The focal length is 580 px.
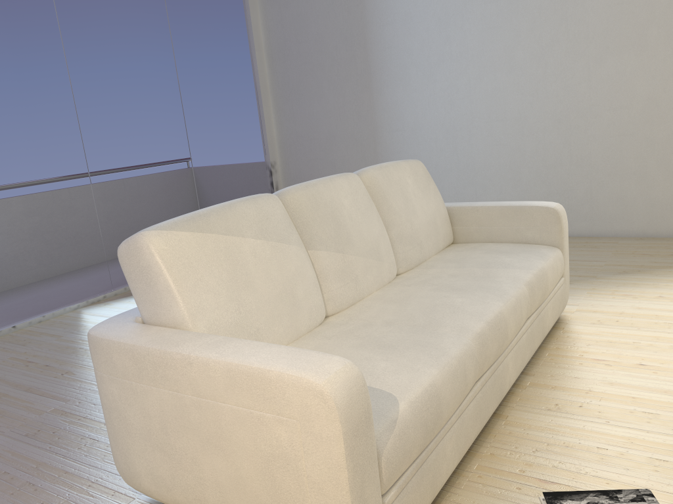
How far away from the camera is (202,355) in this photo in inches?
54.5

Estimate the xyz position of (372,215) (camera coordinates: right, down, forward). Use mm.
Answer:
(156, -156, 2500)

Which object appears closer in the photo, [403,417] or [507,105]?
[403,417]

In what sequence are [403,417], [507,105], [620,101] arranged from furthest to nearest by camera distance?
1. [507,105]
2. [620,101]
3. [403,417]

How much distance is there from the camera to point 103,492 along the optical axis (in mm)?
1871

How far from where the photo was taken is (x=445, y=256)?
281 centimetres

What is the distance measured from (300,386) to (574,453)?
1043 mm

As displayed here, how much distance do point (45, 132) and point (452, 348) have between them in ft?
11.0

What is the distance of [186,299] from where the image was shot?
5.32ft

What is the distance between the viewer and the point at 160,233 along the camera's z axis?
5.43 ft

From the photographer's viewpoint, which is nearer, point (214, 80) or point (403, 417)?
point (403, 417)

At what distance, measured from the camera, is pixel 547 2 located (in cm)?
426

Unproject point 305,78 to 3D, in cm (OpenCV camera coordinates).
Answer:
(-30, -165, 554)

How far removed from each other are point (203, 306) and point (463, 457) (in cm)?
94

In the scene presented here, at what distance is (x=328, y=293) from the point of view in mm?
2158

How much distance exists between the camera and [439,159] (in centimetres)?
501

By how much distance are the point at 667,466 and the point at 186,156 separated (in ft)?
13.8

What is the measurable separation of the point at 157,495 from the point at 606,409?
150 centimetres

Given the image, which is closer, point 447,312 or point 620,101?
point 447,312

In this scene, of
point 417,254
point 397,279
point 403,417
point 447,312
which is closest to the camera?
point 403,417

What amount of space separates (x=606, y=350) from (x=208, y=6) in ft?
14.3

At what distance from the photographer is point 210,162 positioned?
5199mm

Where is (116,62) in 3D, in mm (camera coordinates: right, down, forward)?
(-1651, -1425, 4364)
